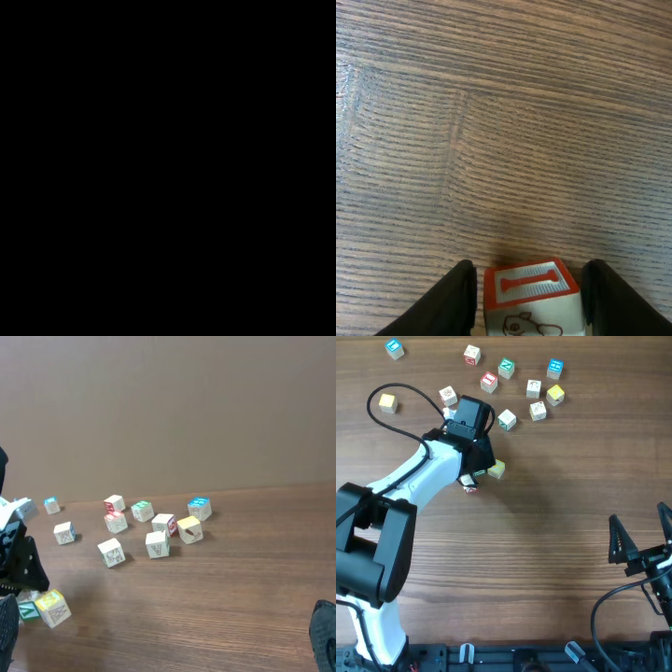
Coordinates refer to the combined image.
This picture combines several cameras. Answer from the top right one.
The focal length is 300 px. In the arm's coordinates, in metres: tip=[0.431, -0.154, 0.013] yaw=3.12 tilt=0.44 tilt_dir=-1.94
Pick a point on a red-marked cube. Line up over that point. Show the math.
Red-marked cube: at (529, 291)
Spot straight below the gripper: (530, 272)
Gap right in the picture ~ -0.001 m
Gap up in the picture ~ -0.005 m
Picture right, in the arm's axes = (cos(yaw), sin(yaw)) = (cos(3.12), sin(3.12)) = (-1.000, 0.022)
Picture up, in the arm's axes = (-sin(yaw), cos(yaw)) = (-0.022, -1.000)
Move = gap right * picture right + gap up * picture up = -0.001 * (-1.000, 0.022) + (-0.005) * (-0.022, -1.000) = (0.001, 0.005) m
Goal = tip + move = (0.431, -0.154) + (0.001, 0.005) = (0.432, -0.149) m
Distance to move = sqrt(0.001**2 + 0.005**2) = 0.005 m
Already lined up (within 0.02 m)? 0.005 < 0.02, so yes
